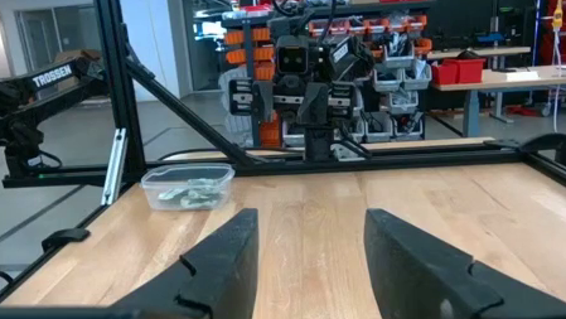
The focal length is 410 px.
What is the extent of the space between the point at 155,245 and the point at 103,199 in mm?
215

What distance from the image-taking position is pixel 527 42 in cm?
380.5

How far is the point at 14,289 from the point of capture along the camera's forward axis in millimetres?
456

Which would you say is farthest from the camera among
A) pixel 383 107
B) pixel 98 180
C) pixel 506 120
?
pixel 506 120

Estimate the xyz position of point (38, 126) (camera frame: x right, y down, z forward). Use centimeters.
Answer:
(-52.6, -7.0, 86.0)

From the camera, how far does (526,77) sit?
2.055 meters

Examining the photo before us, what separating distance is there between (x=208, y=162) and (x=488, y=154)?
1.677 feet

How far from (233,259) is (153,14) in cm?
527.2

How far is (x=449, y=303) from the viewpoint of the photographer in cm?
6.6

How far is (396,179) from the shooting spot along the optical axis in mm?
703

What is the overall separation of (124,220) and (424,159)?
52.2 centimetres

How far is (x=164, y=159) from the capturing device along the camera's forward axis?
0.836 m

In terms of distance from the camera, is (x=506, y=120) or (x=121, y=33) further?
(x=506, y=120)

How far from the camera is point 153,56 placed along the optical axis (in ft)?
16.051

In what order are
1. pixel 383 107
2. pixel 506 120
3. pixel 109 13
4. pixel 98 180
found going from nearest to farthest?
1. pixel 109 13
2. pixel 98 180
3. pixel 383 107
4. pixel 506 120

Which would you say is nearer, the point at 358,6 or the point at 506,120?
the point at 358,6

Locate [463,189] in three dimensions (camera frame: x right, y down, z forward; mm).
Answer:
(278, 47, 640)

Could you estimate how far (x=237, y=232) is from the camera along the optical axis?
8.9cm

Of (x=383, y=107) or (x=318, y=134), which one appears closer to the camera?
(x=318, y=134)

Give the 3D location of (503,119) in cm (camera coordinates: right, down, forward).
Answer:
(189.8, -34.8, 356.8)

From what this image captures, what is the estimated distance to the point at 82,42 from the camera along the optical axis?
15.845ft

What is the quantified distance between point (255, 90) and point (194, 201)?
201 millimetres

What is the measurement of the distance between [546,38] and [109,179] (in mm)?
3954
